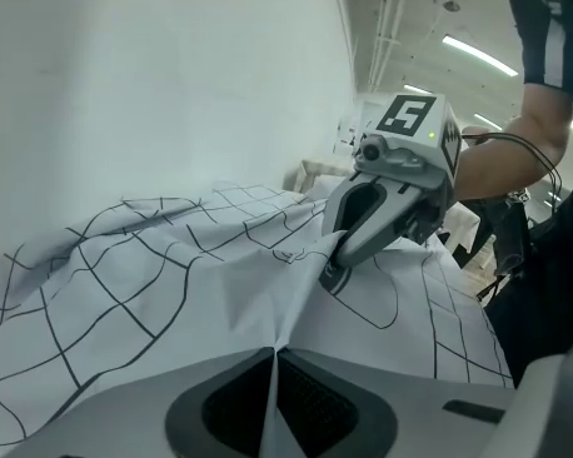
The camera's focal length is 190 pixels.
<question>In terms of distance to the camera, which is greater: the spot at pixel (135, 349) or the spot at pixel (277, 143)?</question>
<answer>In this photo, of the spot at pixel (135, 349) and the spot at pixel (277, 143), the more distant one is the spot at pixel (277, 143).</answer>
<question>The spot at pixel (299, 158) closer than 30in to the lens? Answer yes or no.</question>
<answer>no</answer>
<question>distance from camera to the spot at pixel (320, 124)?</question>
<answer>From the viewpoint of this photo, the spot at pixel (320, 124) is 59.1in away.</answer>
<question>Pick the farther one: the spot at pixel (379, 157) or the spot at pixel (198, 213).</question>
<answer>Of the spot at pixel (379, 157) and the spot at pixel (198, 213), the more distant from the viewpoint is the spot at pixel (198, 213).</answer>
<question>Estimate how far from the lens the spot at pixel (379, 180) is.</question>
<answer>Along the camera's viewing axis, the spot at pixel (379, 180) is 7.3in out.</answer>
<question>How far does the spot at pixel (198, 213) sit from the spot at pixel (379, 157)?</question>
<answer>The spot at pixel (198, 213) lies at a distance from the spot at pixel (379, 157) of about 10.9in.</answer>
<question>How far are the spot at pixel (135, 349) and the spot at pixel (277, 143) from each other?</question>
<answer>The distance from the spot at pixel (135, 349) to the spot at pixel (277, 143) is 35.0in.</answer>
